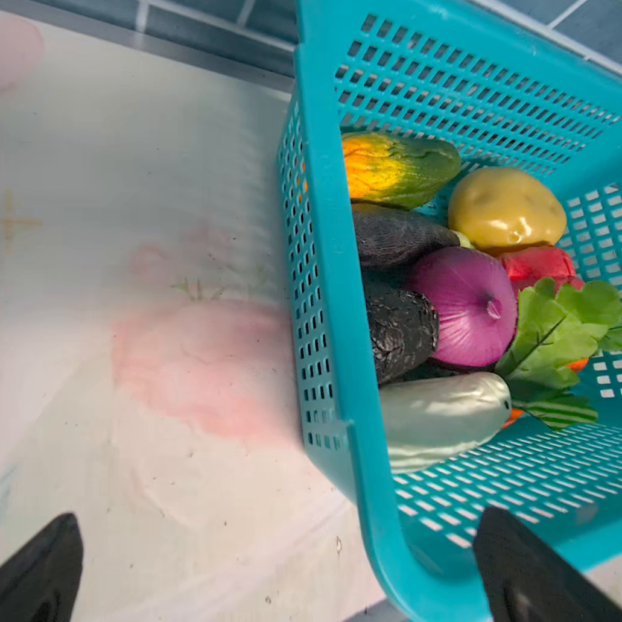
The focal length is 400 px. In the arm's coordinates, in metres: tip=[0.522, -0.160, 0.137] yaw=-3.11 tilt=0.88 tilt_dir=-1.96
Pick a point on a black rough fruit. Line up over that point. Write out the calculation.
Black rough fruit: at (400, 314)
Going straight down, the gripper lands at: (162, 482)
Error right in the picture ≈ 0.104 m
Error up in the picture ≈ 0.076 m
Picture right, in the arm's axes = (cos(yaw), sin(yaw)) = (cos(-3.11), sin(-3.11)) = (-1.000, -0.032)
Picture up, in the arm's axes = (-sin(yaw), cos(yaw)) = (0.032, -1.000)
Move = error right * picture right + error up * picture up = 0.104 * (-1.000, -0.032) + 0.076 * (0.032, -1.000) = (-0.102, -0.079) m
New position = tip + move = (0.522, -0.160) + (-0.102, -0.079) = (0.420, -0.239) m
Length of the move = sqrt((-0.102)^2 + (-0.079)^2) = 0.129 m
Lined up already (within 0.02 m)? 0.129 >= 0.02, so no
